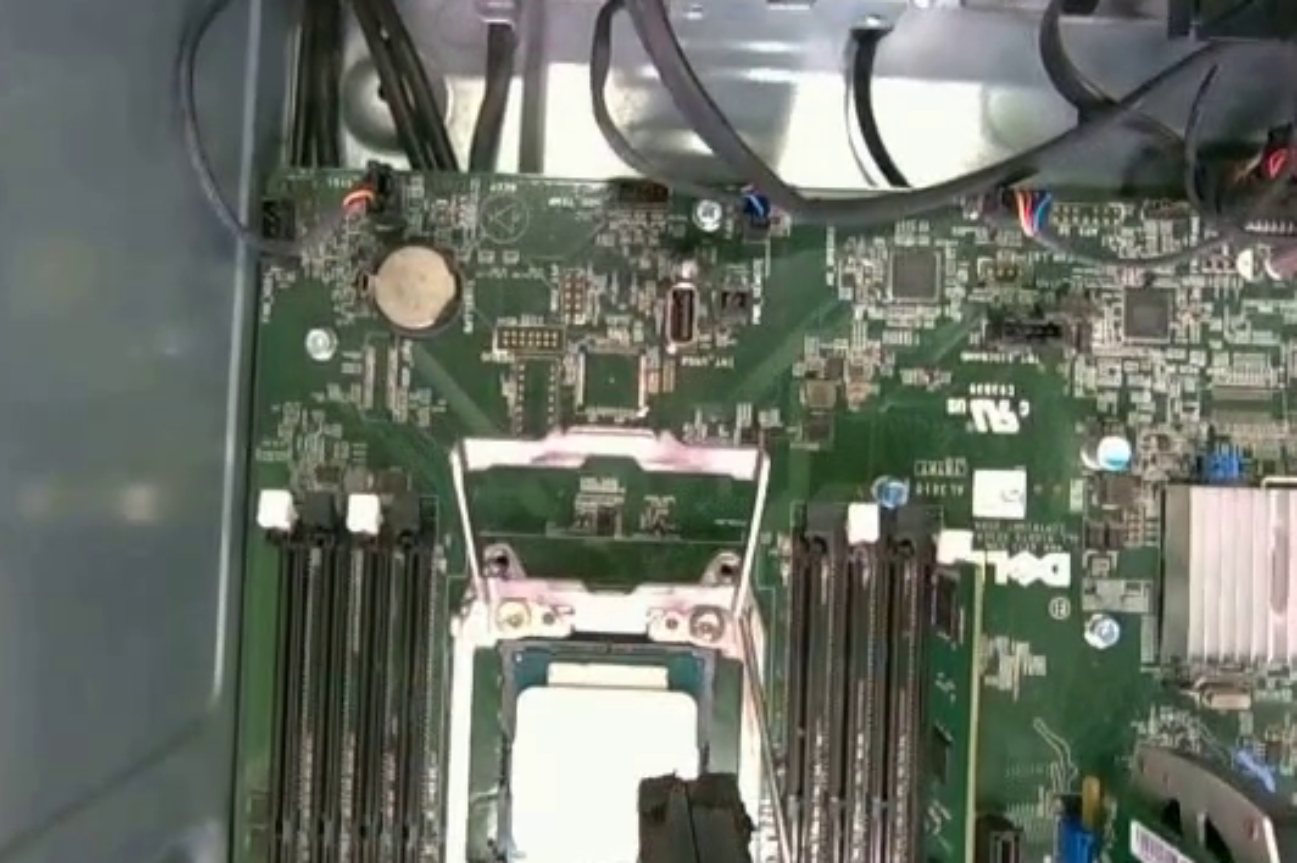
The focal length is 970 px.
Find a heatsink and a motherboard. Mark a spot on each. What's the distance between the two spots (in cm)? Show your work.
Heatsink: pixel (1264, 561), depth ≈ 22.6 cm
Motherboard: pixel (944, 530), depth ≈ 22.0 cm
Gap across the image ≈ 7.9 cm
Depth gap = 22.6 - 22.0 = 0.6 cm
Distance = sqrt(gap across the image^2 + depth gap^2) = sqrt(7.9^2 + 0.6^2) = 7.9 cm
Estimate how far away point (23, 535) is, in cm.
15.5
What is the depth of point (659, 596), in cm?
22.8
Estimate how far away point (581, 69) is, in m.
0.26
